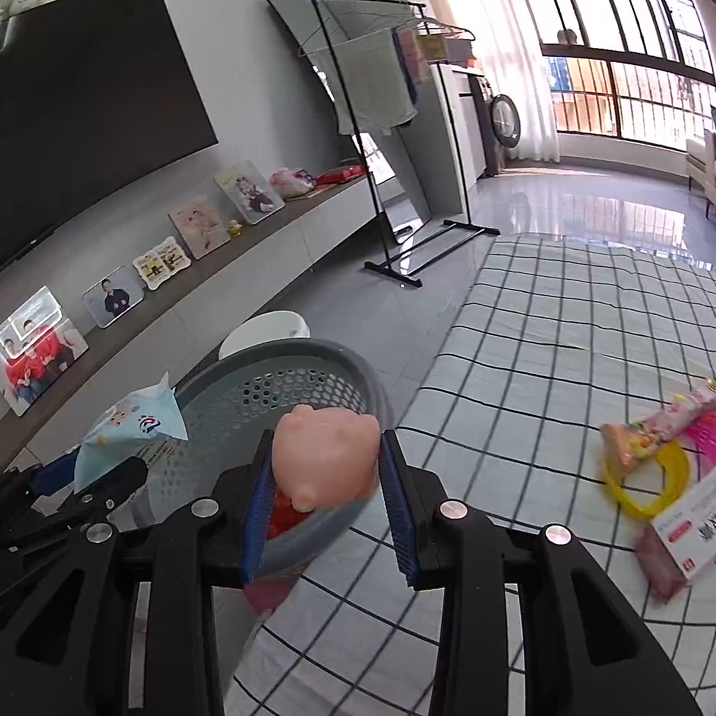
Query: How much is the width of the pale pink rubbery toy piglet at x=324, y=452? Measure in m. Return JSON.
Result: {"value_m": 0.033}
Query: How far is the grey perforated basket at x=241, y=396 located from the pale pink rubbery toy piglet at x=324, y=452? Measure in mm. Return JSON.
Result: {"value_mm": 339}
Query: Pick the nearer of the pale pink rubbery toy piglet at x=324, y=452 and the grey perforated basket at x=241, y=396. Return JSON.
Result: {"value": "pale pink rubbery toy piglet"}
